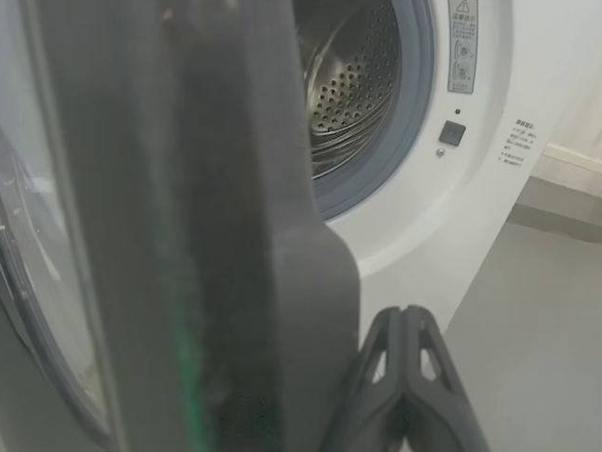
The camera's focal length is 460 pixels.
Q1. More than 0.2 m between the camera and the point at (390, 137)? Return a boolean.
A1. true

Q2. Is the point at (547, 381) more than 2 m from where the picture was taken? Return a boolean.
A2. false

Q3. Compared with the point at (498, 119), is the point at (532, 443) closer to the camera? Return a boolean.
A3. false

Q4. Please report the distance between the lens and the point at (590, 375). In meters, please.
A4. From the look of it, the point at (590, 375) is 0.854 m from the camera.

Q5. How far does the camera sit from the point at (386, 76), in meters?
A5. Relative to the camera, the point at (386, 76) sits at a depth of 0.401 m.

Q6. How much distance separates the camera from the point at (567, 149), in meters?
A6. In this image, the depth of the point at (567, 149) is roughly 1.337 m.

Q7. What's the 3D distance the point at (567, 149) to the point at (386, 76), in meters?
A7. The distance separating the point at (567, 149) and the point at (386, 76) is roughly 1.209 m.

